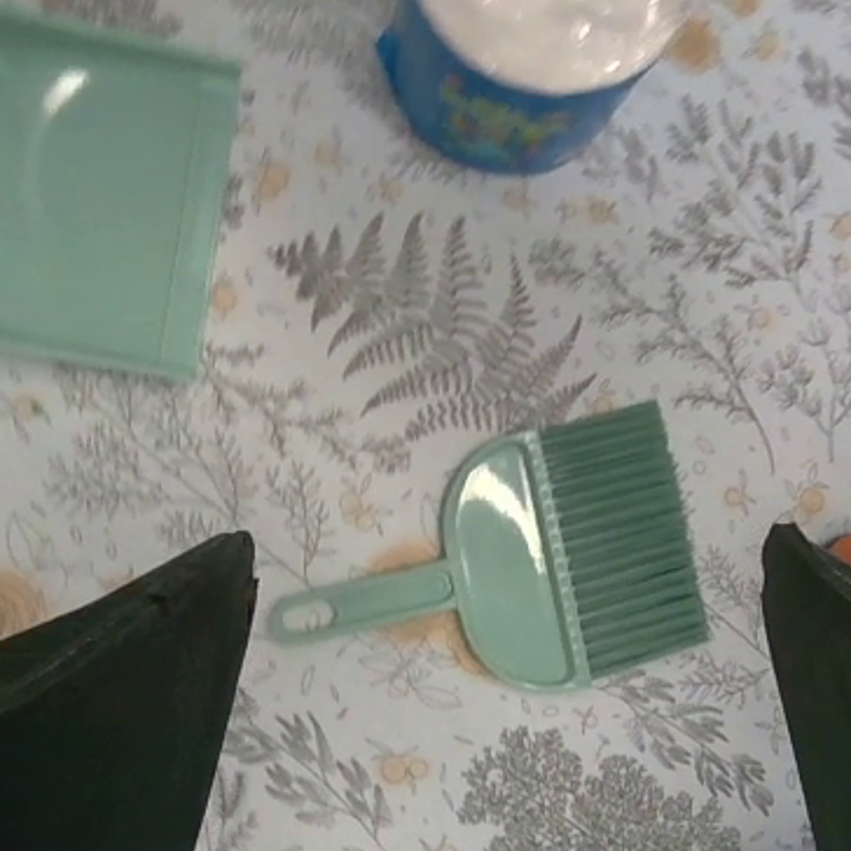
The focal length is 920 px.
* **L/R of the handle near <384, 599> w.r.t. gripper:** left
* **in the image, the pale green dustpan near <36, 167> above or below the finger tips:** above
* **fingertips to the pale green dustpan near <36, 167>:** 34.2 cm
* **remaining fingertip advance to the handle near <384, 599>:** 12.5 cm
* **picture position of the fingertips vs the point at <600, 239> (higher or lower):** lower
